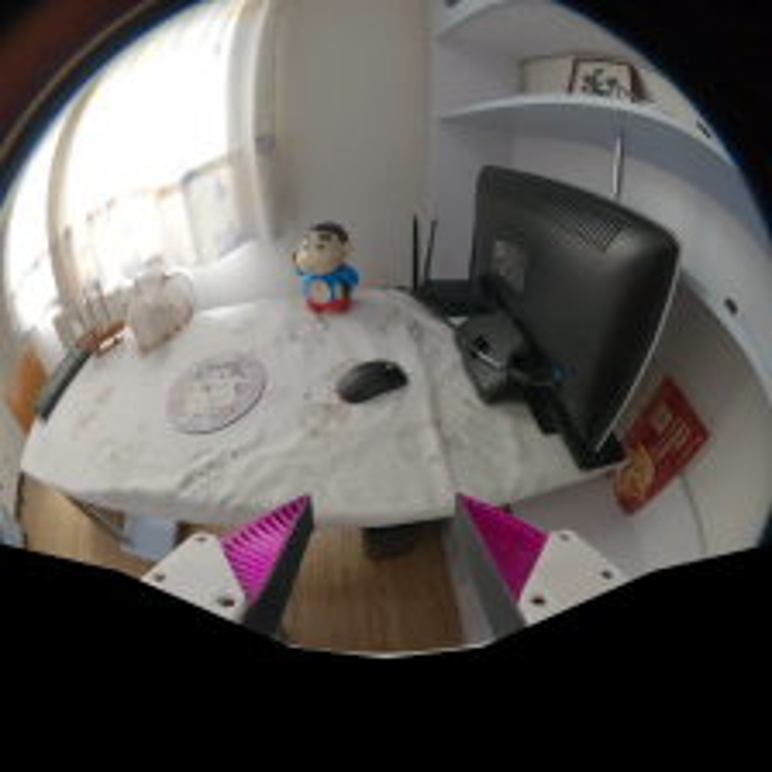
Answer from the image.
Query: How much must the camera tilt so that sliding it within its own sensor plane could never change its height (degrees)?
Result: 46
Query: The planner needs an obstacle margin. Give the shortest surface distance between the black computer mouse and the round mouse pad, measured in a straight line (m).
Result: 0.15
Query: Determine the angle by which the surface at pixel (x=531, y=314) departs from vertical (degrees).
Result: 18
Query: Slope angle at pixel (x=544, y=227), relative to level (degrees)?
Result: 85
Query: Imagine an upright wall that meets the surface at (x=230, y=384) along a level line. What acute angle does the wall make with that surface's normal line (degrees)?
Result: 2
